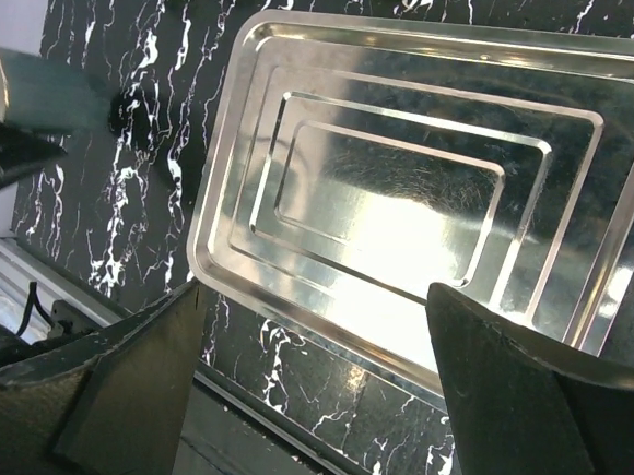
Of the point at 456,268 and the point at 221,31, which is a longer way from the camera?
The point at 221,31.
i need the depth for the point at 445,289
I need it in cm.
13.1 cm.
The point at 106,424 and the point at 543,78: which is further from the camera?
The point at 543,78.
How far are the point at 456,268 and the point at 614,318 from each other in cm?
9.8 cm.
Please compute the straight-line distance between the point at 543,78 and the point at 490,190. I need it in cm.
7.9 cm.
